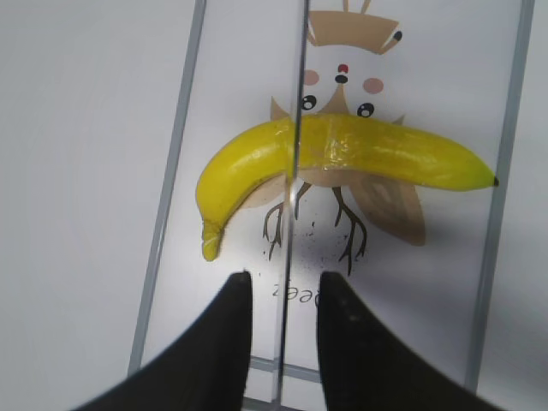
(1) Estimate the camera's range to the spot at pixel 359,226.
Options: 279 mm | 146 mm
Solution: 279 mm
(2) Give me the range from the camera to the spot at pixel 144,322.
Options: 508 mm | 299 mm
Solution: 299 mm
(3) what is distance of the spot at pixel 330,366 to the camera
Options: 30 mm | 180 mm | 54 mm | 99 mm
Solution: 99 mm
